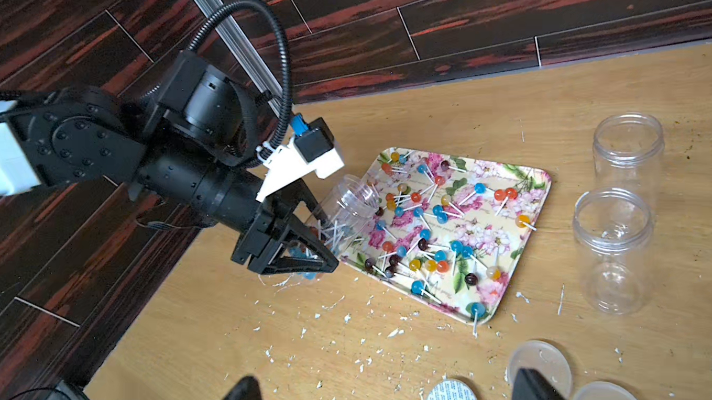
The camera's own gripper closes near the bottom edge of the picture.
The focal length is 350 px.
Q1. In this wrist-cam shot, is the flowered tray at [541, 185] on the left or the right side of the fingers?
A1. Right.

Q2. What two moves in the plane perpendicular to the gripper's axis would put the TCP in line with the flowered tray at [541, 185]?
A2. Right: 0.203 metres, then down: 0.107 metres.

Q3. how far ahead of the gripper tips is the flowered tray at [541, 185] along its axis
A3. 0.348 metres.

